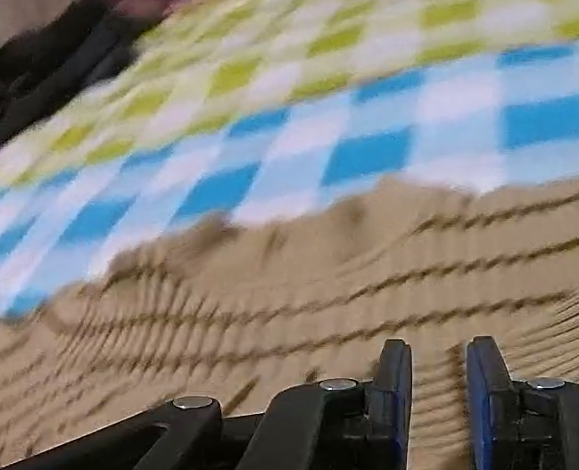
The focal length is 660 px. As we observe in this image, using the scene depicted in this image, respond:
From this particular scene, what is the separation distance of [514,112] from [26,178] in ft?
1.668

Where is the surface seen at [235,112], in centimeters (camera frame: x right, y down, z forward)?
(-4.9, -10.5, 57.3)

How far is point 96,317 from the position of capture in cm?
35.4

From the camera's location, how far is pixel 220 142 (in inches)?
20.82

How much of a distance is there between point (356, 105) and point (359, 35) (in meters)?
0.152

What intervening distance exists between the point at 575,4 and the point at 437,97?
172 mm

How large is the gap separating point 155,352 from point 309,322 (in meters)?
0.079

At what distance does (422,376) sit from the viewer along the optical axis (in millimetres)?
226

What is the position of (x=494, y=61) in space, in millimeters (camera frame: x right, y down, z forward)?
(145, -125, 449)

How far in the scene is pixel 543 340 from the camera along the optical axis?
19.6 cm

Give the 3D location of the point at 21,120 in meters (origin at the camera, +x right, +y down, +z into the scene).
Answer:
(-0.390, -0.154, 0.893)

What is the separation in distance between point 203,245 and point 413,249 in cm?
12.6

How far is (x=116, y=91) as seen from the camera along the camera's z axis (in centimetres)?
84.4

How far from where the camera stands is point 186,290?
1.121 feet

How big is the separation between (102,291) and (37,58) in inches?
26.62

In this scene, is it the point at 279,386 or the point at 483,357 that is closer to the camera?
the point at 483,357

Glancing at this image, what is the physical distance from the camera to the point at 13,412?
0.304 metres

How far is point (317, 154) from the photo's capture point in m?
0.436

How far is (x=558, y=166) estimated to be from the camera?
0.319m
